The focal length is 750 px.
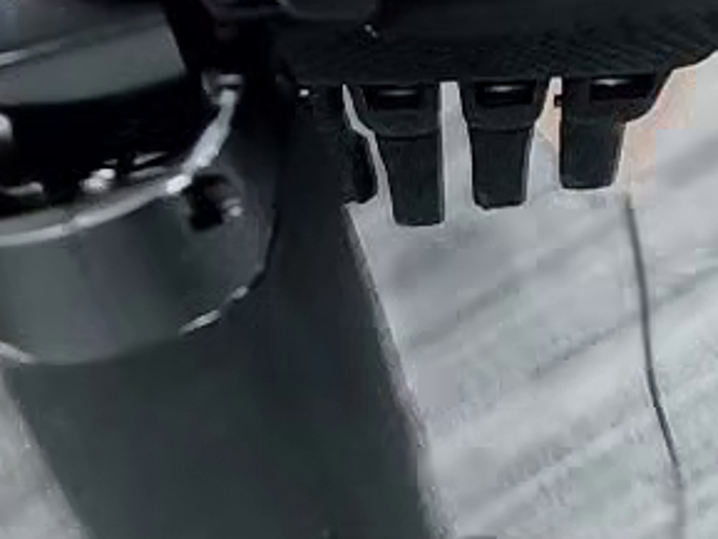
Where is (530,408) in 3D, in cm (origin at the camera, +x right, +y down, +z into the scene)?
(13.0, 10.6, 56.1)

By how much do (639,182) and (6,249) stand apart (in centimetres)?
58.3

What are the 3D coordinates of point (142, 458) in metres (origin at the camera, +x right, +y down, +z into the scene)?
(-0.017, 0.015, 0.062)

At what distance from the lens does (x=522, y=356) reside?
1.861 ft

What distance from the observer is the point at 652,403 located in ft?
1.802

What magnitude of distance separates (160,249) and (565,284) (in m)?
0.546

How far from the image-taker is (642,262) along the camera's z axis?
566 mm

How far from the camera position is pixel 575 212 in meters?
0.580

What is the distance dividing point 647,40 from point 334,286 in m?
0.036

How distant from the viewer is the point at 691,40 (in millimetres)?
68

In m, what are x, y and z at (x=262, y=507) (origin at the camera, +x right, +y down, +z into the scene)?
(-0.008, 0.021, 0.067)

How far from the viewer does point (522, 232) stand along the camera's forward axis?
1.917 feet

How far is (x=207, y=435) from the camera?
0.062 metres

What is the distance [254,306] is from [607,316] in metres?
0.543

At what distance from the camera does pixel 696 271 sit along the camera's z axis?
0.560m

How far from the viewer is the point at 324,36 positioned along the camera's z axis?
6.5 centimetres

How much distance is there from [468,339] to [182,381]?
0.530 meters
